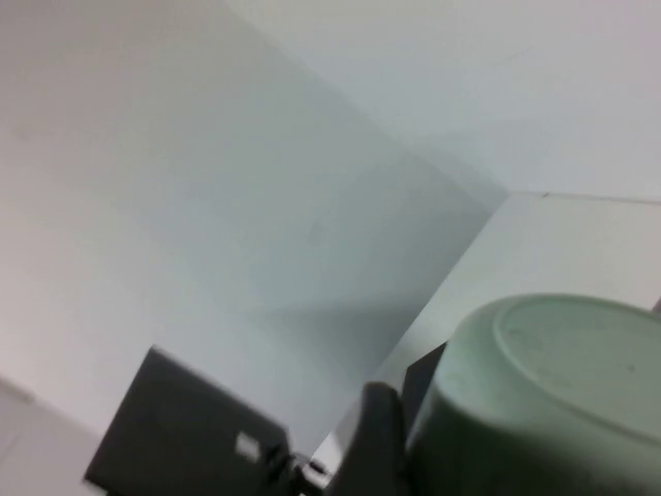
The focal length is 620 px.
distance camera the spot at (414, 184)
1) 0.8 metres 2) 0.5 metres 3) 1.4 metres 4) 2.2 metres
3
How far apart, point to point, are the spot at (54, 364) and the spot at (385, 38)?
1) 3.0 metres 2) 1.7 metres 3) 0.6 metres 4) 1.0 metres
4
How far from the camera would you say the spot at (162, 55) is?
1) 1.9 metres 2) 1.3 metres 3) 0.9 metres 4) 2.8 metres
2
Let me know the depth of the spot at (61, 446).
1) 2.3 metres 2) 1.0 metres
1
the camera and the spot at (54, 364) more than 2 metres apart?
1) No 2) Yes
1
Need depth of the spot at (385, 38) from the camera.
1) 0.5 metres 2) 0.9 metres
2
Is the spot at (401, 103) more than 3 metres from where the picture was taken?
1) No 2) Yes
1
